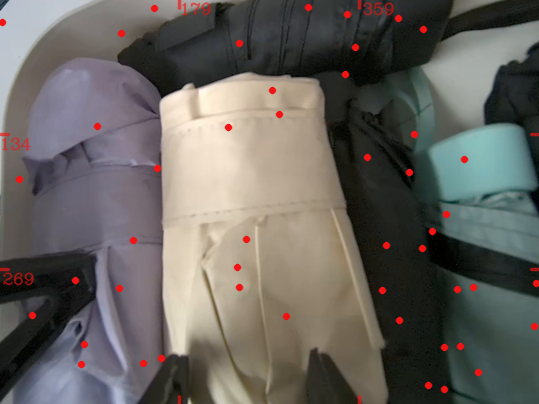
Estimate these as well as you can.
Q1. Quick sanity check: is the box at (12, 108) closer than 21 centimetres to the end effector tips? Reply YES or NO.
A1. YES

